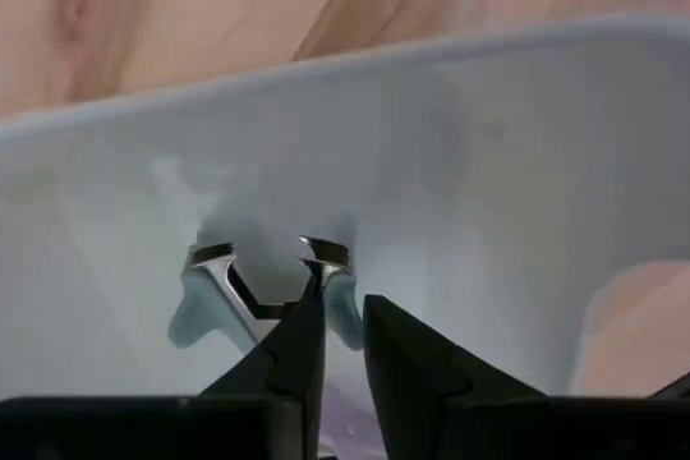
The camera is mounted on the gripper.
### How far the fingers are from the stapler remover @ (205, 302)? (Unit: cm) A rough figure will do.
5 centimeters

